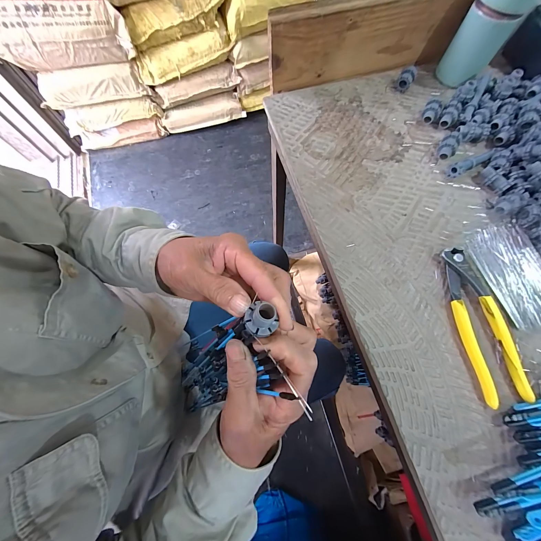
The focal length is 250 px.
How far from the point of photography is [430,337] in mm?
277

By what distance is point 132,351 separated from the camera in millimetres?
268

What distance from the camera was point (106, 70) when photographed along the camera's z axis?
1025mm

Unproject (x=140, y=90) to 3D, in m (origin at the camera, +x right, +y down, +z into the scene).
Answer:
(-0.569, -0.791, 1.117)

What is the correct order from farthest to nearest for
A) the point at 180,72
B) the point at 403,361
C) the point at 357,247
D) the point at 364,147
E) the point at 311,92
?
the point at 180,72, the point at 311,92, the point at 364,147, the point at 357,247, the point at 403,361

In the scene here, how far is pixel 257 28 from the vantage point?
1038mm

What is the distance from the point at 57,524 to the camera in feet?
0.508

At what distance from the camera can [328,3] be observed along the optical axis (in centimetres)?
32.3

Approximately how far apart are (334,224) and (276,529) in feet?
3.004

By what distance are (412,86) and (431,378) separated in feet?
1.408

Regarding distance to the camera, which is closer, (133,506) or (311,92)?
(133,506)

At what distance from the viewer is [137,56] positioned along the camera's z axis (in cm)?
102.6

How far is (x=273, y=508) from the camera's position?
78.8cm

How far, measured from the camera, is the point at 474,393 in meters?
0.258

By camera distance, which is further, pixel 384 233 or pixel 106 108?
pixel 106 108

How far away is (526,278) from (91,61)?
1.476 meters

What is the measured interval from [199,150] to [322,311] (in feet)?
3.406

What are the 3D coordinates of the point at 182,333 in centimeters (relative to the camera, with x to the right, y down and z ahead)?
(-14.8, 10.6, 43.0)

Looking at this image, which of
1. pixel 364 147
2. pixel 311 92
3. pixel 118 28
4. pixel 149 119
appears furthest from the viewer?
pixel 149 119

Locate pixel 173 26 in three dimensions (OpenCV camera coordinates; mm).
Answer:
(-373, -942, 983)

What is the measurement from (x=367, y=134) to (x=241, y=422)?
0.400 meters

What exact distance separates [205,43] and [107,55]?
1.253 ft

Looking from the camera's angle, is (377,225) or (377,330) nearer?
(377,330)
